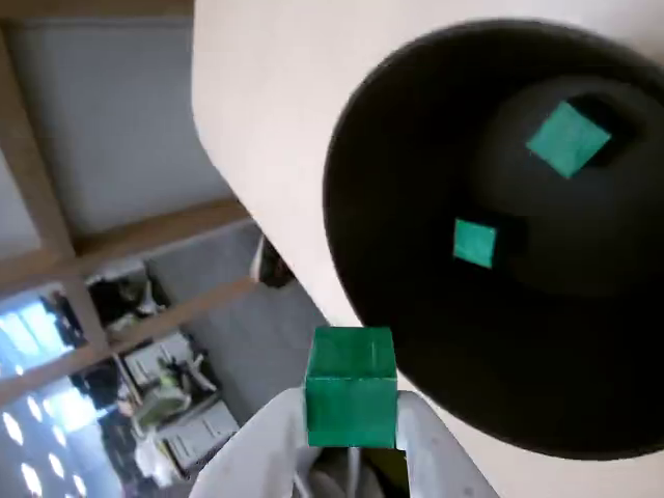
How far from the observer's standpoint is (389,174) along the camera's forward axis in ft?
0.50

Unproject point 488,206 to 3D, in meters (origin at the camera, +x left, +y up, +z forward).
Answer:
(-0.086, 0.030, 0.168)

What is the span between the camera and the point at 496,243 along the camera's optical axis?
6.51 inches

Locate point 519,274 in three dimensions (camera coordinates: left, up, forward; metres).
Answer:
(-0.100, -0.001, 0.167)

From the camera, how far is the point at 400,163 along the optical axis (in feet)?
0.49

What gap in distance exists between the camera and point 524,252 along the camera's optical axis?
163mm

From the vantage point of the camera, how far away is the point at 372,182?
0.15m

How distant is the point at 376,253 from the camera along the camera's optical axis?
0.17 m

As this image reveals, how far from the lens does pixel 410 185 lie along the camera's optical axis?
0.528 feet

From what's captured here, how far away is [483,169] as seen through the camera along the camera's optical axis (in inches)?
6.40

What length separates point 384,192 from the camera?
15.7cm

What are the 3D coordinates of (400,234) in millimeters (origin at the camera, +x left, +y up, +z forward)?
(-46, 18, 170)
